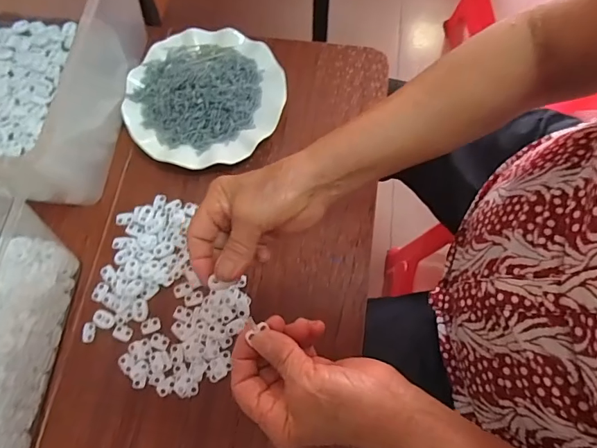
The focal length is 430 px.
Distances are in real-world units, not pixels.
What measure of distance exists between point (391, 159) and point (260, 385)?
0.191m

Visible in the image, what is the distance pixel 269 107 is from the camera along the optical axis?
19.52 inches

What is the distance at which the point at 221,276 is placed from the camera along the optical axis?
0.325 m

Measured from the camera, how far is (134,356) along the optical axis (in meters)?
0.416

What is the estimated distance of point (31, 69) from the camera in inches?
21.18

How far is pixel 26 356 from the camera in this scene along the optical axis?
0.373 meters

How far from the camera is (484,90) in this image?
32.0 cm

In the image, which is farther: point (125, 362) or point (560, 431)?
point (125, 362)

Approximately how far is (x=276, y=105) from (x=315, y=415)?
0.345m

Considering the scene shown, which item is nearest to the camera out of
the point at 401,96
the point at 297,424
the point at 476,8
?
the point at 297,424

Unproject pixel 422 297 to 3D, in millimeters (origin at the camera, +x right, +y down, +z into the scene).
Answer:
(140, 83, 489)

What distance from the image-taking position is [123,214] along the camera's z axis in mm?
471

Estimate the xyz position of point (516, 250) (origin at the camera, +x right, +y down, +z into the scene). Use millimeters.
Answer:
(154, 19, 309)

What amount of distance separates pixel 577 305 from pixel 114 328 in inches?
15.46

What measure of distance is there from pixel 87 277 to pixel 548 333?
0.418 meters

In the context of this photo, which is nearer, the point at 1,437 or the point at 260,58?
the point at 1,437

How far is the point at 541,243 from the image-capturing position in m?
0.294

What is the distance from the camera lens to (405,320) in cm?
45.6

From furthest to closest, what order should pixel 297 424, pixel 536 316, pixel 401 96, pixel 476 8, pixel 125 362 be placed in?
pixel 476 8 > pixel 125 362 > pixel 401 96 > pixel 536 316 > pixel 297 424

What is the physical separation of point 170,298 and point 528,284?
32.2 centimetres

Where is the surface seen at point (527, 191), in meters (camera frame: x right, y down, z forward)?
(0.172, -0.025, 0.328)

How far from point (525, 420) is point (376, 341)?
0.158 meters

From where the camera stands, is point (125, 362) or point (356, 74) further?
point (356, 74)
